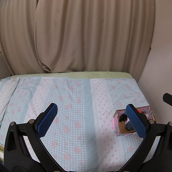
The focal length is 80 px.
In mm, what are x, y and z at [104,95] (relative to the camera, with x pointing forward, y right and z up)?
(720, 168, -86)

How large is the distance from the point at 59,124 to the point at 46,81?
522mm

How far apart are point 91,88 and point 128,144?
1.928 feet

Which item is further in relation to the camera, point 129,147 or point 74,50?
point 74,50

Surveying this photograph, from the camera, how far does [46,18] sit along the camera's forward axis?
486 millimetres

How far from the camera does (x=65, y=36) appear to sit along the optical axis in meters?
0.689

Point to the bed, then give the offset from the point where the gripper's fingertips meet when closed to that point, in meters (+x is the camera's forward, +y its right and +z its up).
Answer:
(71, 100), offset (0.559, -0.139, -0.098)

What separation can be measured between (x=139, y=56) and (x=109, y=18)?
563 mm

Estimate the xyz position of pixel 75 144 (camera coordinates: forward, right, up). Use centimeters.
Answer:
(43.5, -7.3, -38.4)

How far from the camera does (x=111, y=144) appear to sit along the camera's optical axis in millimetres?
418

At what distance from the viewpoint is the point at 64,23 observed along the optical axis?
1.894 feet

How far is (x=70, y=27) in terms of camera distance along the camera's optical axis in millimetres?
624

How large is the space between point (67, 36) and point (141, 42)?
815 mm

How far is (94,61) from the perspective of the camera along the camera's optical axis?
3.087ft

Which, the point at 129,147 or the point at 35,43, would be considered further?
the point at 35,43

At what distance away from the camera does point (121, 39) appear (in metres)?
0.735

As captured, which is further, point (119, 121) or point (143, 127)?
point (119, 121)

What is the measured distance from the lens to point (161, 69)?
549 millimetres
